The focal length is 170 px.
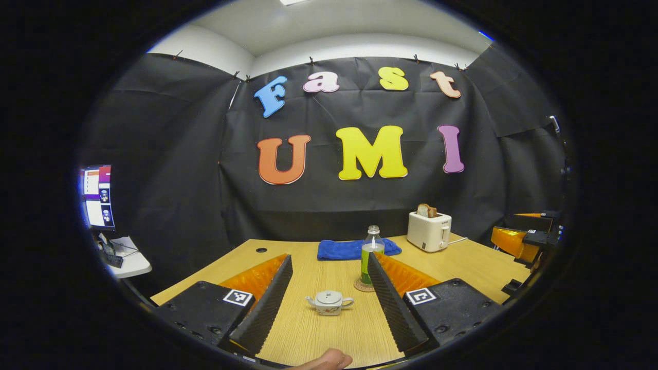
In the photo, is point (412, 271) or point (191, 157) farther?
point (191, 157)

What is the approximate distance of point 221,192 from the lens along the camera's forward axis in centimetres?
83.7

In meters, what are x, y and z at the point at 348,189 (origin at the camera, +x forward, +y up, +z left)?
(0.784, -0.007, -0.093)

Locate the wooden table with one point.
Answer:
(308, 334)

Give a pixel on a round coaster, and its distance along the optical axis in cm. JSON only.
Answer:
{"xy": [360, 285], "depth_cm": 38.3}

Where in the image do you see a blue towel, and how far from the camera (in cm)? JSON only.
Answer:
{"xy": [352, 248], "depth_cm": 63.6}

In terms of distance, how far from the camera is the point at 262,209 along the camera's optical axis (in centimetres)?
82.7

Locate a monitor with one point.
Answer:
(96, 195)

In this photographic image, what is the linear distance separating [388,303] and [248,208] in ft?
3.00

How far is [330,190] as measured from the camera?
0.80 metres

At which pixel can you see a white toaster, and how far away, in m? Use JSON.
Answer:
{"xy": [428, 230], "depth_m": 0.524}

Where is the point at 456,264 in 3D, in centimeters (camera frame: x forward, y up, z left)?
(37.8, -30.1, -44.1)

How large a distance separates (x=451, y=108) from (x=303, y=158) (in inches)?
38.01

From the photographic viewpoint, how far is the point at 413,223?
0.65 meters

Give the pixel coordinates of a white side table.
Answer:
(129,259)

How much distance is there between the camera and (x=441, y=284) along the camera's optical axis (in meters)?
0.06

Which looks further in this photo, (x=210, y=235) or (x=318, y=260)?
(x=210, y=235)

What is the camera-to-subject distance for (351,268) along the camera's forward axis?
0.50 metres

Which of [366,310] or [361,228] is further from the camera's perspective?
[361,228]

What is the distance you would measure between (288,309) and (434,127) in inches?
42.38

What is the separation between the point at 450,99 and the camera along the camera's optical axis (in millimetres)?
671

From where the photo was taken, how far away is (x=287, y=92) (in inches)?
35.57

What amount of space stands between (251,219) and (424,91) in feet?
4.48
